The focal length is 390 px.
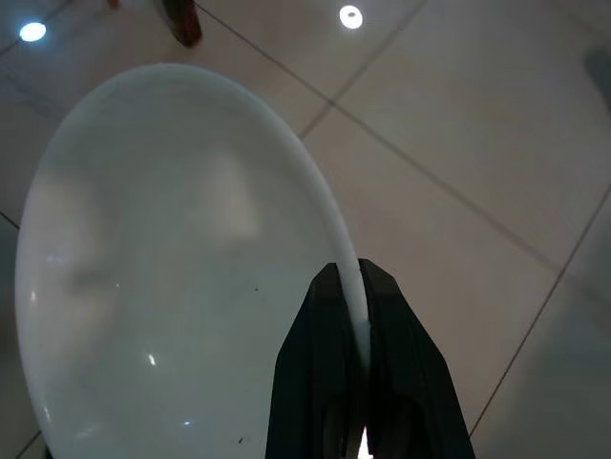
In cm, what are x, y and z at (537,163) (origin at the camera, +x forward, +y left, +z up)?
(83.8, -50.4, 13.2)

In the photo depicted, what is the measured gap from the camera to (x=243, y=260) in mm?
133

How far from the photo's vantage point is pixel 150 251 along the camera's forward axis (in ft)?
0.509

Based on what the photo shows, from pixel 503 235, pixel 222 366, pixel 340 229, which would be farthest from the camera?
pixel 503 235

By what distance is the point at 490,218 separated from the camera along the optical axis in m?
0.802

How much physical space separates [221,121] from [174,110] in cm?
1.6

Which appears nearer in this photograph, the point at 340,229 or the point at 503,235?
the point at 340,229

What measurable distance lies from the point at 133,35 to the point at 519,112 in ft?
2.956

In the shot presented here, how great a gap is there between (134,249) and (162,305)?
0.026m

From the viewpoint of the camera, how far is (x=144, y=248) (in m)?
0.156

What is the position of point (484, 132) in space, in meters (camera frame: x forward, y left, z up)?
(0.842, -0.389, 0.201)

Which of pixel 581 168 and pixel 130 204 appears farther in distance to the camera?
pixel 581 168

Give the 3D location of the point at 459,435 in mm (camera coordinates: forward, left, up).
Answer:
(61, -24, -33)

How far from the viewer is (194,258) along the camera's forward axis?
146 millimetres

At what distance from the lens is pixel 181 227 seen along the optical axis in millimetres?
145

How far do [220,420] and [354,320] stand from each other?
0.091 m

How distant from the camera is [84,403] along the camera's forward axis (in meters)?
0.153

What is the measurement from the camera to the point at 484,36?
2.988 ft

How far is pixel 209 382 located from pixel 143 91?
0.104 meters

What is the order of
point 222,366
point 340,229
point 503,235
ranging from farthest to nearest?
point 503,235 > point 222,366 > point 340,229

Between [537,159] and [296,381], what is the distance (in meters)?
0.940

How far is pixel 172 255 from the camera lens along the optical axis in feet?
0.498

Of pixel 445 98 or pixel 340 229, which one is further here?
pixel 445 98
